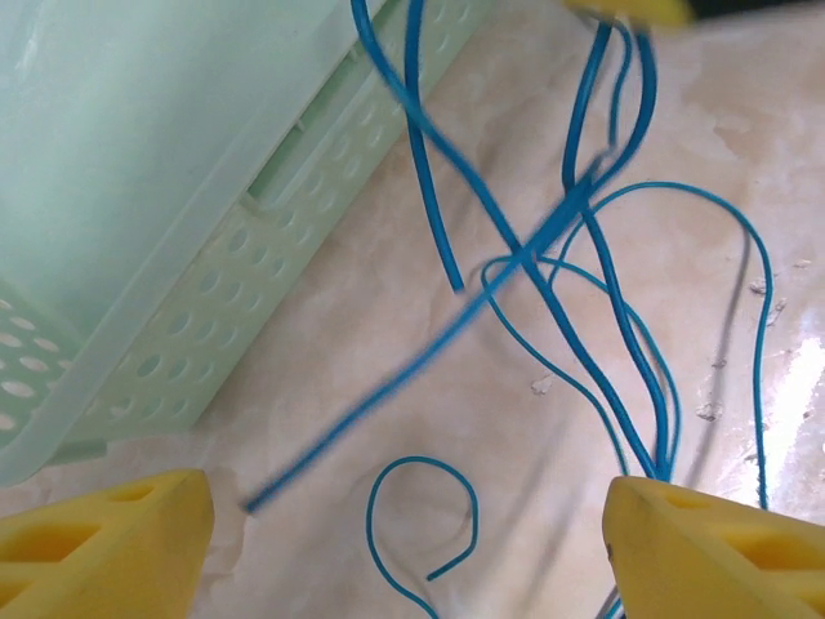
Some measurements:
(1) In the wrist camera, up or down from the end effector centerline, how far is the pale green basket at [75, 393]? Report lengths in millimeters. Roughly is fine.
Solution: 5 mm up
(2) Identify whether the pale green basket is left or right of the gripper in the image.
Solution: left
